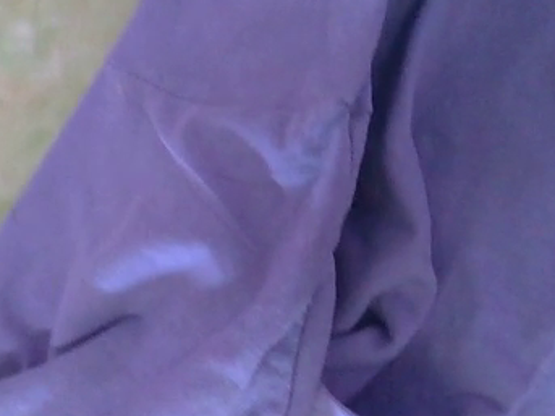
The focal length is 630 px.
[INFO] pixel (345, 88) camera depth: 19.7 centimeters
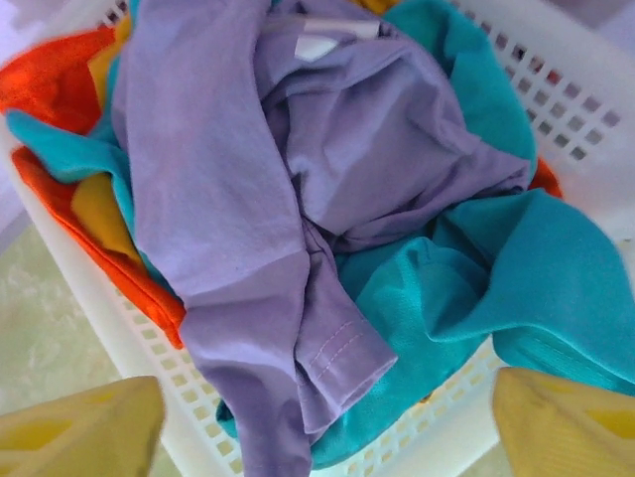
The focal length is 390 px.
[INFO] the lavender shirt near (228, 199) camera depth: 17.0 centimeters
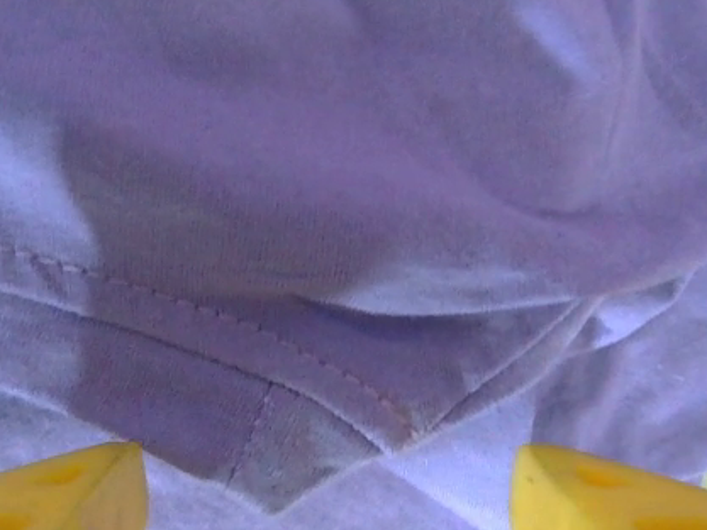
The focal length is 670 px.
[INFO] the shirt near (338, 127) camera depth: 9.7 centimeters
